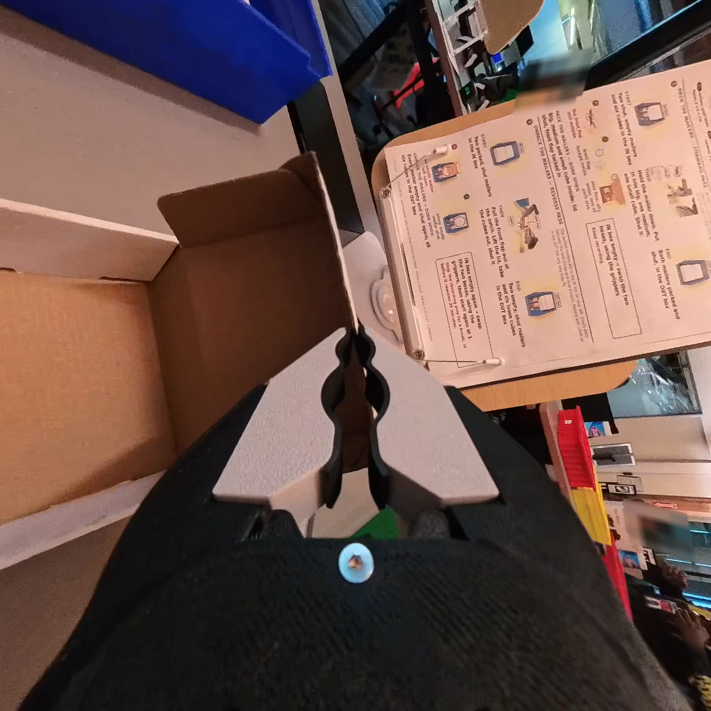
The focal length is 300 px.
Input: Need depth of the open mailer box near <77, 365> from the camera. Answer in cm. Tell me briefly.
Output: Somewhere near 18.6 centimeters.
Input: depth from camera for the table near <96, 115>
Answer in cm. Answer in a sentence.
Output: It's roughly 22.2 centimeters from the lens.
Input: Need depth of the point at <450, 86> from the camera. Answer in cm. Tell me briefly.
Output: About 136.5 centimeters from the camera.
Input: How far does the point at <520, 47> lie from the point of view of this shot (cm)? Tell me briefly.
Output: 389.6 centimeters from the camera.
